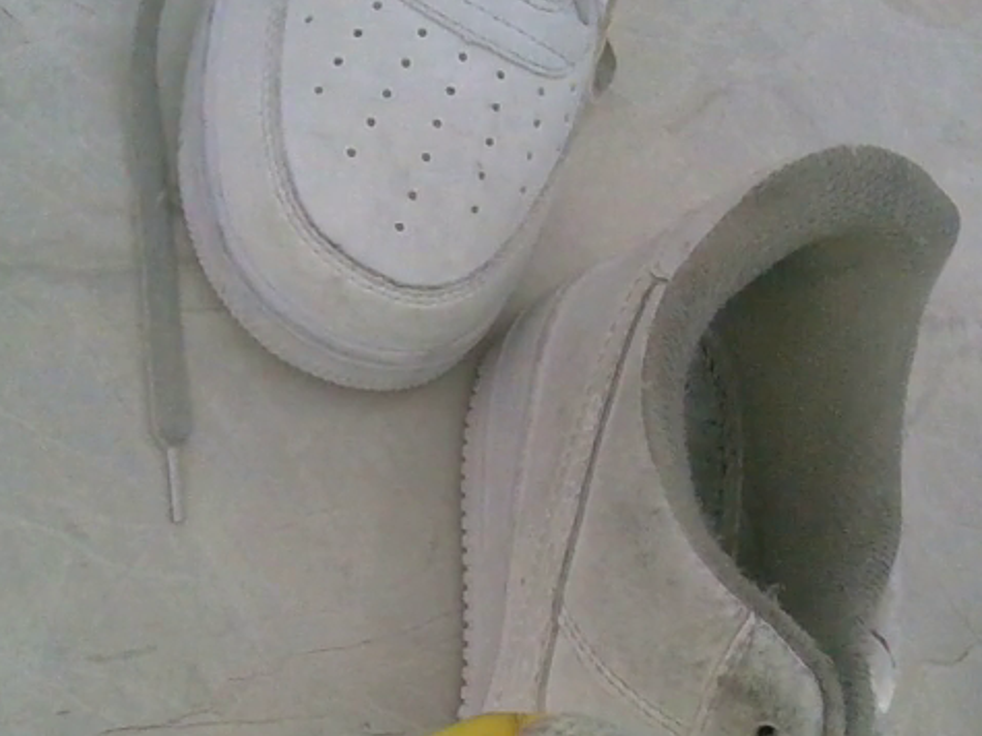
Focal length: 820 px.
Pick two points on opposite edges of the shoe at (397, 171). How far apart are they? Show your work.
Real span ~ 9.0 cm
Edges: (180, 171), (555, 171)
Span in the image = 555 - 180 = 375 px
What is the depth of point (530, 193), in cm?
18.9
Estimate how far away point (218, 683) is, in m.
0.186
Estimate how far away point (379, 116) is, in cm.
17.0
